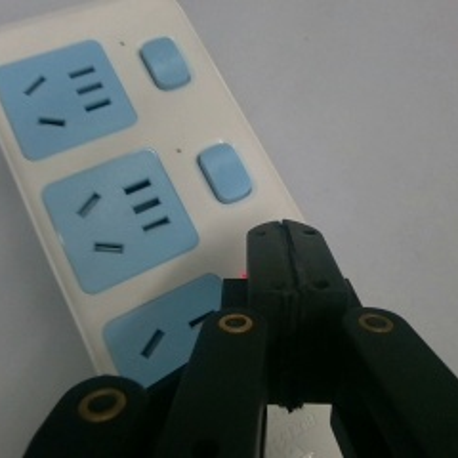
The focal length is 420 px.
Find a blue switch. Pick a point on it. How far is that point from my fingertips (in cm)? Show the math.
Where the fingertips would meet: pixel (277, 256), depth ~ 11.4 cm
Blue switch: pixel (163, 58), depth ~ 13.2 cm
Forward = object depth - fingertip depth = 13.2 - 11.4 = 1.8 cm
Right of the fingertips ~ -3.5 cm
Down from the fingertips ~ -6.2 cm
Distance = sqrt(forward**2 + right**2 + down**2) = sqrt(1.8**2 + (-3.5)**2 + (-6.2)**2) = 7.3 cm
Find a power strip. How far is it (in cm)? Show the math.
Pixel: (147, 178)
Edges: (34, 223), (251, 128)
Span in pixels = sqrt((251 - 34)**2 + (223 - 128)**2) = 237 px
True span ~ 7.0 cm
Depth = focal length * true span / span in pixels = 420 * 7.0 / 237 = 12.4 cm
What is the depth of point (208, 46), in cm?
17.2
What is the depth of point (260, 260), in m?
0.087
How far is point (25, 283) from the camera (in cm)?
13.4
